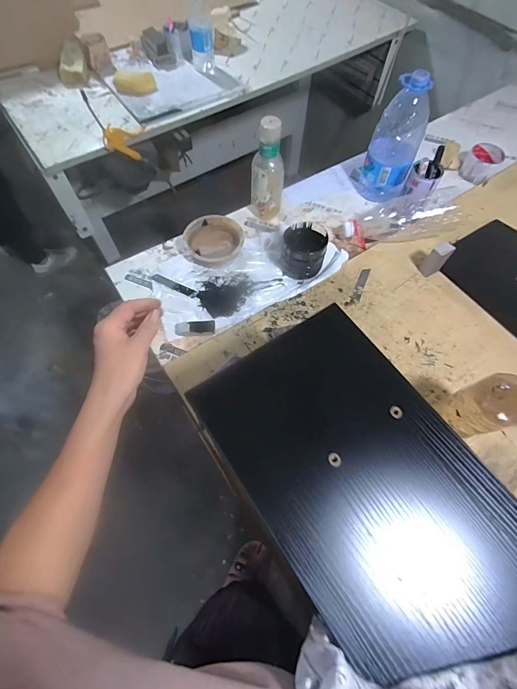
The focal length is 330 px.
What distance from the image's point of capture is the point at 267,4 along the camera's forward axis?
135.1 centimetres

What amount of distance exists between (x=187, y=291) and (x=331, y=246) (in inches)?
13.56

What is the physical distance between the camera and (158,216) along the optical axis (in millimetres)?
1990

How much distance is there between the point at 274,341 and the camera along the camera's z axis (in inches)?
24.91

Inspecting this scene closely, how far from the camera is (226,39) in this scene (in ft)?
3.791

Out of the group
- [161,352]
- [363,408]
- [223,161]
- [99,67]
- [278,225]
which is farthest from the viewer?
[223,161]

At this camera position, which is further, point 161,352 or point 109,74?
point 109,74

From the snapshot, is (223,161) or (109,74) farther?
(223,161)

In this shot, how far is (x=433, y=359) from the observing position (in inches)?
25.38

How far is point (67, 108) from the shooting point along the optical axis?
96.0 centimetres

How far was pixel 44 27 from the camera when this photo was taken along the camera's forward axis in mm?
1027

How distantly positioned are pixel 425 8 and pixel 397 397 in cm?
159.5

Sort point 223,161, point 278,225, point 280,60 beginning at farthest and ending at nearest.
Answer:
point 223,161 > point 280,60 > point 278,225

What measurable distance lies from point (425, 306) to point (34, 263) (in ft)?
6.321

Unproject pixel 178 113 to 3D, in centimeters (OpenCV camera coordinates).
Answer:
(-23.0, -66.0, 96.5)

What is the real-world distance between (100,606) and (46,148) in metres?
1.349

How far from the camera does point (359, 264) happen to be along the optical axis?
73.9 centimetres

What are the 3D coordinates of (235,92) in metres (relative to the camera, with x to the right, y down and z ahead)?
(-0.070, -0.775, 1.043)

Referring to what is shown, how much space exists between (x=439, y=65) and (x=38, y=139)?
1484mm

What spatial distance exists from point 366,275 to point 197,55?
91.9cm

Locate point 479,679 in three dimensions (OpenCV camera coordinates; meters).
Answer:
(0.168, 0.255, 0.249)

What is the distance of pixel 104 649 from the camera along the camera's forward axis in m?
0.237

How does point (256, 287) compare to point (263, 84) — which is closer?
point (256, 287)
